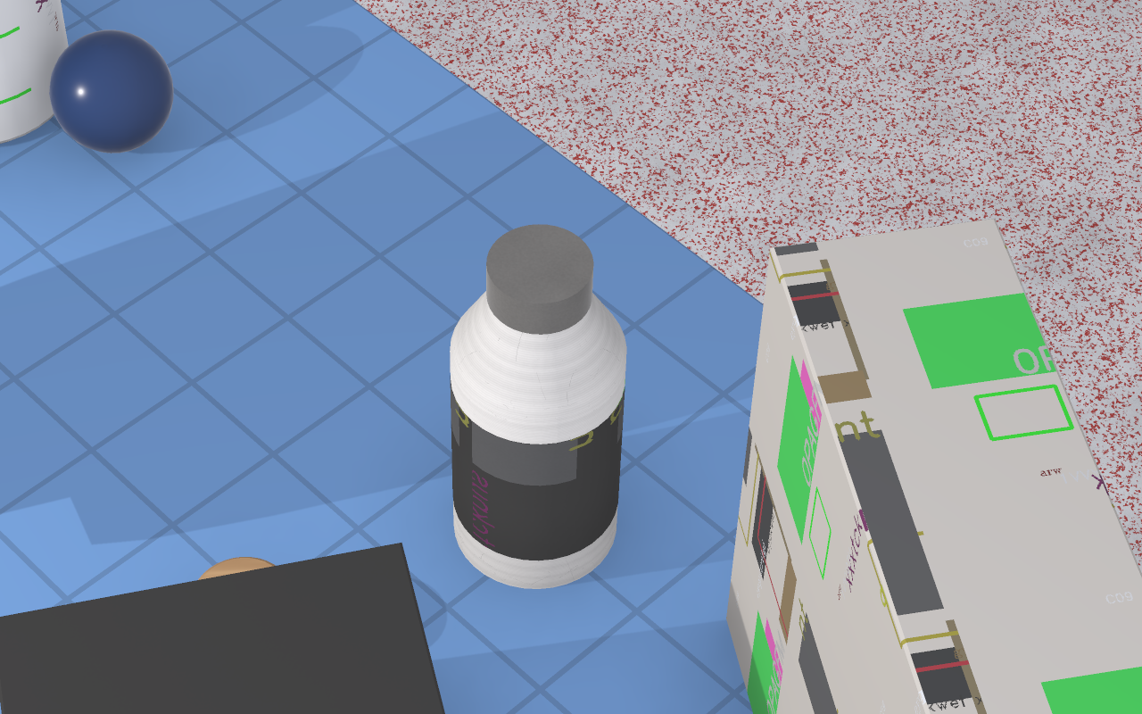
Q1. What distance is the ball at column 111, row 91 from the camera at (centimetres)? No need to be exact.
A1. Maybe 88 centimeters.

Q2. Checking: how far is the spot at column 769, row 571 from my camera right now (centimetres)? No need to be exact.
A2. Roughly 71 centimeters.

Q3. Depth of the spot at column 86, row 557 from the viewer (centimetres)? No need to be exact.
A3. Close to 80 centimeters.

